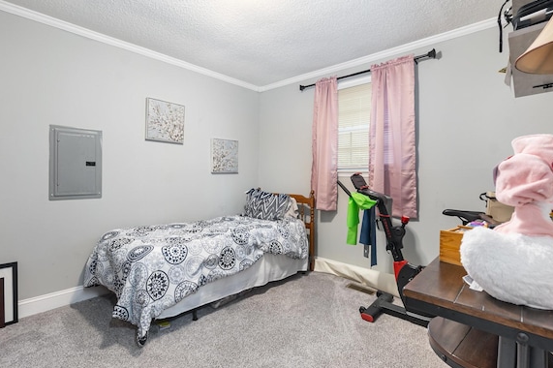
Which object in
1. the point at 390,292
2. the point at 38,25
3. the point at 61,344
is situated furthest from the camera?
the point at 390,292

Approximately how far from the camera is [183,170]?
3295 millimetres

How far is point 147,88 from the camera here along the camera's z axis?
2958 mm

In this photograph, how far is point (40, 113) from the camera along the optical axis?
2305 mm

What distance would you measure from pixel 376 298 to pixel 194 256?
178 centimetres

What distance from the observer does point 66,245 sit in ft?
8.15

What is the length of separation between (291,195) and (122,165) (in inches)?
78.1

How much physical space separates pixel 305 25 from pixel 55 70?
2213mm

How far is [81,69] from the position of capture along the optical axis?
252 centimetres

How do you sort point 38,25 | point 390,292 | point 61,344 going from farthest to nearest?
point 390,292 → point 38,25 → point 61,344

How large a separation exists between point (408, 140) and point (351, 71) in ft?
3.60

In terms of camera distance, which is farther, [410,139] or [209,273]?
[410,139]

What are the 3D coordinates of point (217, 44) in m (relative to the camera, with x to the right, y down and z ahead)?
(-0.60, -1.41, 2.78)

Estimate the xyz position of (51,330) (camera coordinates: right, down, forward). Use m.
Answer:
(-1.67, 1.09, 2.09)

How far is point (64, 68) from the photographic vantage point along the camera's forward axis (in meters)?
2.42

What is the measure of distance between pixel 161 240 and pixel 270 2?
205cm

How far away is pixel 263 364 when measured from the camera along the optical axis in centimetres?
179

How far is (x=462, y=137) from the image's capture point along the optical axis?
257 centimetres

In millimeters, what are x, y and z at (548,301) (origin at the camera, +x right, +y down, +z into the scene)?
(659, 284, 711)

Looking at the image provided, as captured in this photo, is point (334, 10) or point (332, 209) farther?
point (332, 209)

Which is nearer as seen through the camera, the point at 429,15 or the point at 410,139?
the point at 429,15

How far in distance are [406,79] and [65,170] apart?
3273mm

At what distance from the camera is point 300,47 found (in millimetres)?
2867
